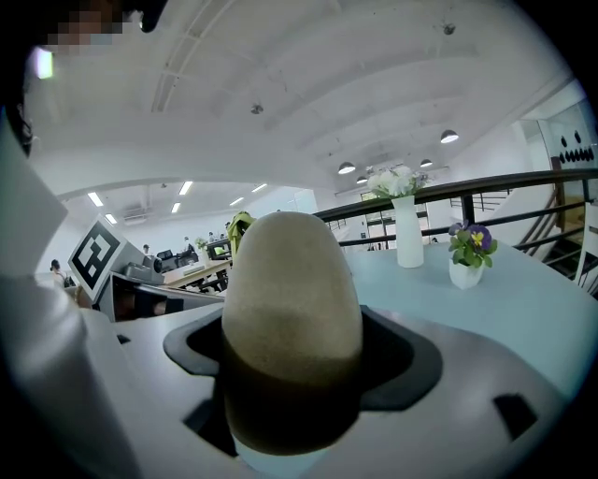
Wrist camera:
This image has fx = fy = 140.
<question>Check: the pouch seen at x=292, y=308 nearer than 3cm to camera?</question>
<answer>no</answer>
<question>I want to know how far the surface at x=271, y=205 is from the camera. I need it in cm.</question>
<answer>It's roughly 598.1cm from the lens.</answer>
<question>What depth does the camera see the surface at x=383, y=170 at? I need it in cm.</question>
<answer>Approximately 39.8cm.</answer>
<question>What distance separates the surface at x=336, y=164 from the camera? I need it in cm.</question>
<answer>That's 493.5cm.</answer>
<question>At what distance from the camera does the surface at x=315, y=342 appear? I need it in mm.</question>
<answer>Roughly 72mm from the viewpoint.</answer>
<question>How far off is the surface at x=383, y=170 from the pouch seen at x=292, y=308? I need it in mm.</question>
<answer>Around 499mm.</answer>
